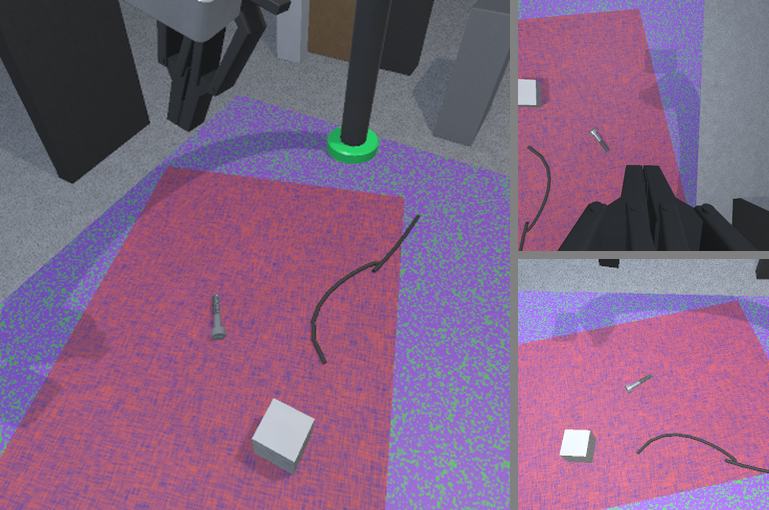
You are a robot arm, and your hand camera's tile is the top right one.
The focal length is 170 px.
Judging by depth only, is the bolt at x=598, y=139 nearer to the viewer than the cube at x=523, y=93?
Answer:
no
Which is the far one, the spot at pixel x=668, y=8 or the spot at pixel x=711, y=95?
Answer:
the spot at pixel x=711, y=95
I want to know how far the spot at pixel x=590, y=194 is from the camera. No need to be exact.
Answer:
roughly 0.40m
Of the two, the spot at pixel x=739, y=112 and the spot at pixel x=628, y=1, which is closest to the camera?
Answer:
the spot at pixel x=628, y=1
Report the depth value at the spot at pixel x=647, y=43. No need to be exact.
Answer:
roughly 0.44m
distance camera the spot at pixel x=680, y=62
No need to be exact.
Answer:
roughly 0.48m
Determine the distance from the bolt at x=598, y=139 to the spot at pixel x=711, y=95. No need to be exact.
Answer:
roughly 1.17m
